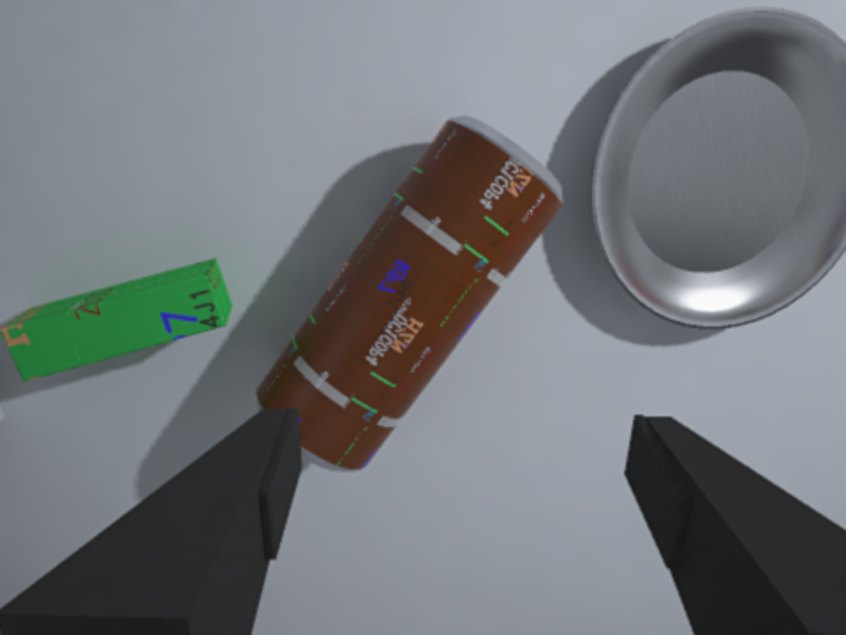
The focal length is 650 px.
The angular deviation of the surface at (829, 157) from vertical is 69 deg.
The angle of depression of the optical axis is 70 deg.
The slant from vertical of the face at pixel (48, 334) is 90 deg.
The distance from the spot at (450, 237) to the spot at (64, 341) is 14.0 centimeters.
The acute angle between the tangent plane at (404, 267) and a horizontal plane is 32 deg.
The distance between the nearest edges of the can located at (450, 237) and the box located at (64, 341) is 2.4 centimeters.
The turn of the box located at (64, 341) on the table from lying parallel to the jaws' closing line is 14 deg.
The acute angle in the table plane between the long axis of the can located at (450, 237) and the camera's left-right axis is 53 deg.
